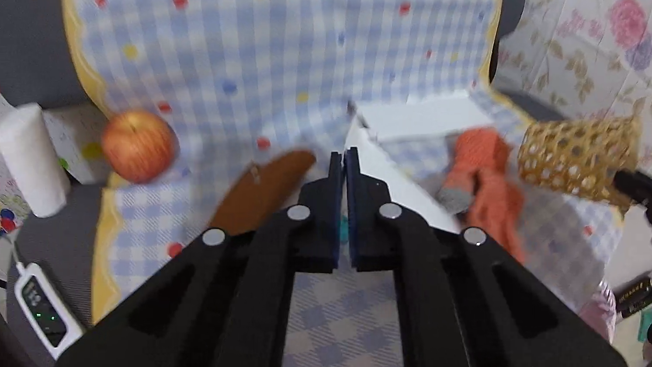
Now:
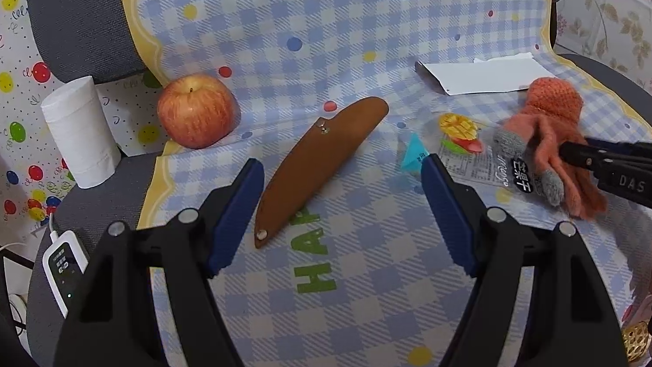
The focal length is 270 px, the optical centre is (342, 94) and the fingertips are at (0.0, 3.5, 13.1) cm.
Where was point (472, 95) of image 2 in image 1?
[401, 141]
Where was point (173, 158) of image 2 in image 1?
[119, 192]
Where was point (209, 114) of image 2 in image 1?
[150, 154]
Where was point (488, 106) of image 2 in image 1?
[415, 154]
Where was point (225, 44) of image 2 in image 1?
[164, 83]
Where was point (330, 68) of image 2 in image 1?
[263, 109]
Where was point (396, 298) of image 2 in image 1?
[323, 333]
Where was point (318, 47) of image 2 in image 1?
[253, 90]
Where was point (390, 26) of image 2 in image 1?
[325, 70]
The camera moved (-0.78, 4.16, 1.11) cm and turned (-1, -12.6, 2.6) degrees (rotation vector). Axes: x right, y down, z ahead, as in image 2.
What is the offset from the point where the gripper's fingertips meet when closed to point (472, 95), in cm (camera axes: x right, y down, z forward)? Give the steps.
Match in image 1: (401, 141)
Lens distortion: small
Without the rotation = (401, 141) rotated by (1, 12.6, -2.6) degrees = (469, 135)
Parallax in y = 135 - 95 = 40 px
Pixels from centre = 135 - 94 = 41 px
Depth = (focal length * move down - pixels from centre * move ahead) / parallax = (270 * 4.16 - 41 * 1.11) / 40 = (1123.2 - 45.51) / 40 = 1077.69 / 40 = 26.9 cm
Right of the camera ~ 14.2 cm
Down from the camera ~ 0.0 cm
From the fingertips = (right, down, depth) - fingertips = (14.2, 0.0, 26.9) - (0.0, 3.5, 13.1) = (14.2, -3.5, 13.8) cm
Between the fingers? no
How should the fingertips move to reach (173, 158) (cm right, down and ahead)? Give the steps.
Match in image 1: (119, 192)
Lens distortion: too large to triangulate
Estimated depth ~ 22.5 cm
Right of the camera ~ -16.8 cm
Down from the camera ~ 6.3 cm
From the fingertips = (right, down, depth) - fingertips = (-16.8, 6.3, 22.5) - (0.0, 3.5, 13.1) = (-16.8, 2.8, 9.4) cm
Between the fingers? no
